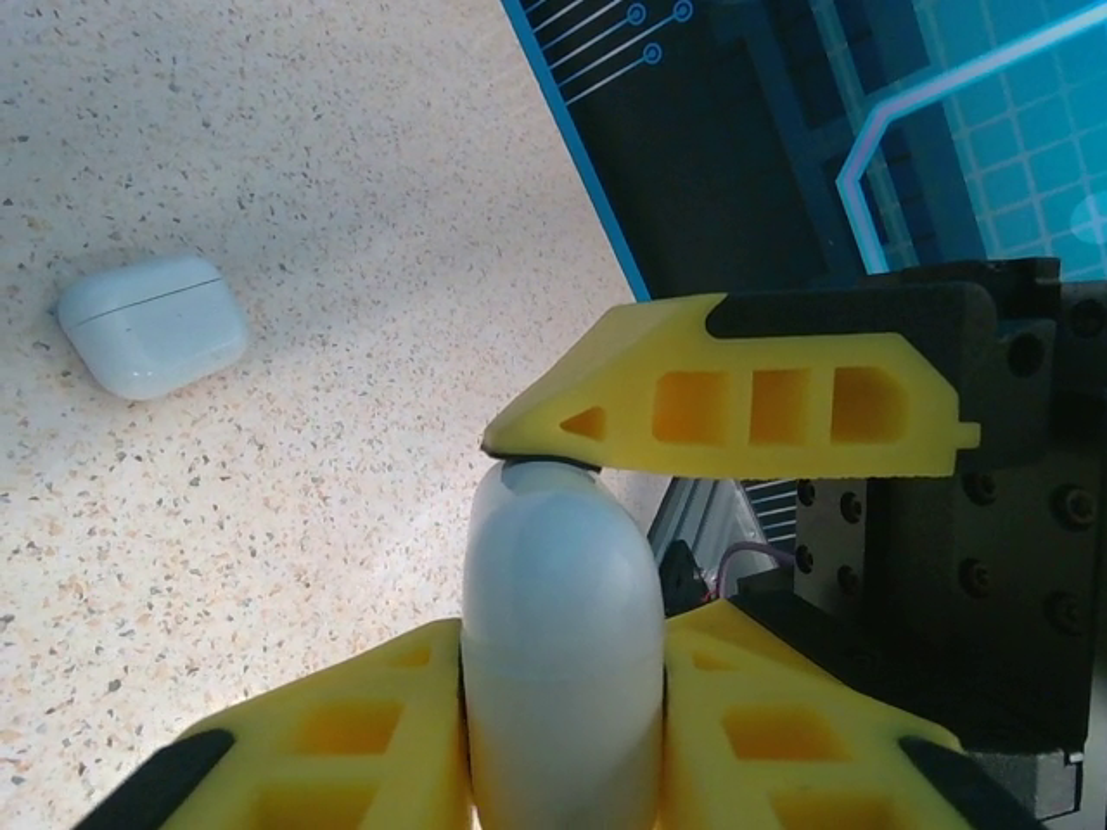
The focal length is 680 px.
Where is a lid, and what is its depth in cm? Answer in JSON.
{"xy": [106, 293], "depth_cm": 21.8}
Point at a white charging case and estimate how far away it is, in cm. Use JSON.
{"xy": [159, 324], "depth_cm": 22.9}
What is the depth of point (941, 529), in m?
0.120
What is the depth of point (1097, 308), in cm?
10.0
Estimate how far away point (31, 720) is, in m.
0.188
